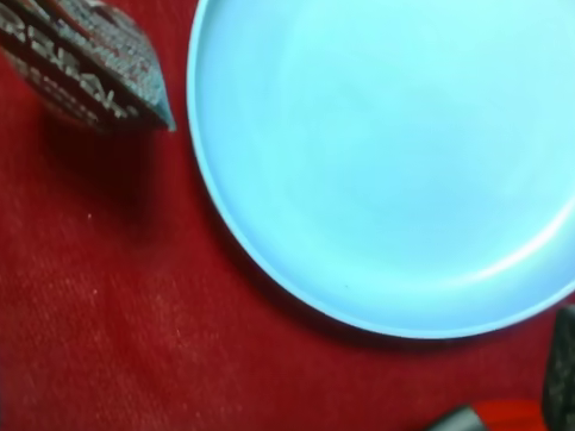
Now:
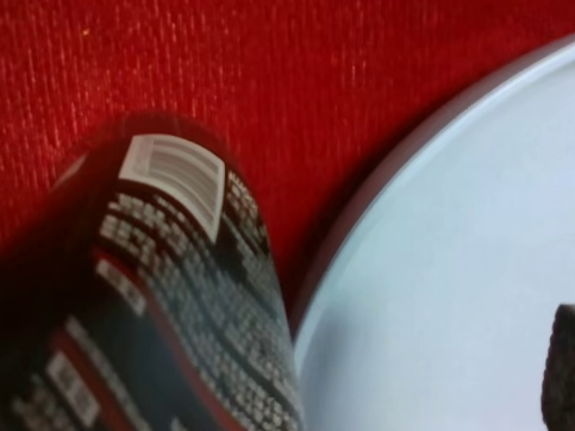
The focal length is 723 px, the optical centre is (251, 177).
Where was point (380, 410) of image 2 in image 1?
[287, 167]
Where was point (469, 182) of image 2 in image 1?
[282, 3]
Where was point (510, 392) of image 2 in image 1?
[370, 135]
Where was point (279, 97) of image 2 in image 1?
out of view
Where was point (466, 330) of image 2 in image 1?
[322, 100]
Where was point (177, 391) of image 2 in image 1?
[62, 13]
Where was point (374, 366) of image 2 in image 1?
[271, 138]
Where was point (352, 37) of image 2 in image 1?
out of view
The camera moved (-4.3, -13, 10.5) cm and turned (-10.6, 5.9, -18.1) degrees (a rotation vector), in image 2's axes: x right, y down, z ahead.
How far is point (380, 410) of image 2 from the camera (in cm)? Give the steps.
In image 1: (287, 167)
Lens distortion: small
With the camera's turn undone = (287, 167) rotated by (10.6, -5.9, 18.1) degrees = (236, 34)
Parallax in y = 34 − 410 = -376 px
Pixels from centre = 34 − 177 = -143 px
Depth = (focal length × move down − pixels from centre × move ahead) ÷ parallax = (723 × (-13) − (-143) × 10.5) ÷ (-376) = (-9399 − (-1501.5)) ÷ (-376) = -7897.5 ÷ (-376) = 21.0 cm
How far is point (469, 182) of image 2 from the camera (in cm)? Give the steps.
In image 1: (282, 3)
Lens distortion: small
With the camera's turn undone = (282, 3) rotated by (10.6, -5.9, 18.1) degrees = (286, -136)
Parallax in y = -136 − 182 = -318 px
Pixels from centre = -136 − 177 = -313 px
Depth = (focal length × move down − pixels from centre × move ahead) ÷ parallax = (723 × (-13) − (-313) × 10.5) ÷ (-318) = (-9399 − (-3286.5)) ÷ (-318) = -6112.5 ÷ (-318) = 19.2 cm
